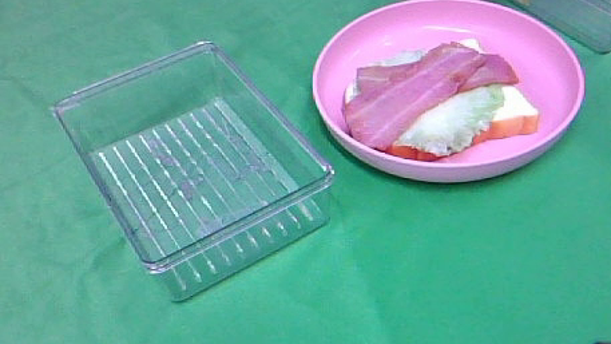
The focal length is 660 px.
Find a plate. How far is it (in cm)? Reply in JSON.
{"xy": [415, 24], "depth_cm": 58.6}
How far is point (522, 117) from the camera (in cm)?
49.7
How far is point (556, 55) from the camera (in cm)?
53.9
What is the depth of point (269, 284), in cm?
43.5
